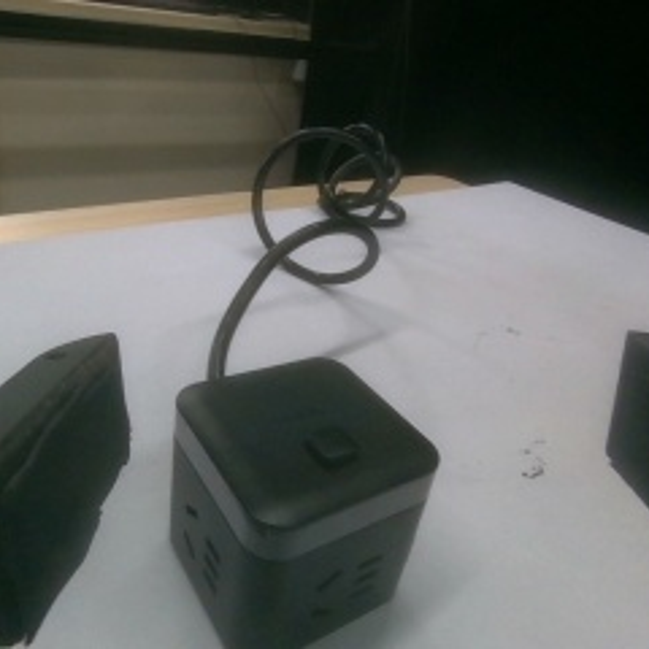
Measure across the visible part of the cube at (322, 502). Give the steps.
Physical size ≈ 7.5 cm
Edges: (171, 502), (423, 502)
Size in the image = 423 - 171 = 252 px
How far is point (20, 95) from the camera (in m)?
1.257
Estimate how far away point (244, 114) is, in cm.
159.7
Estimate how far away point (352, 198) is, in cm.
52.1
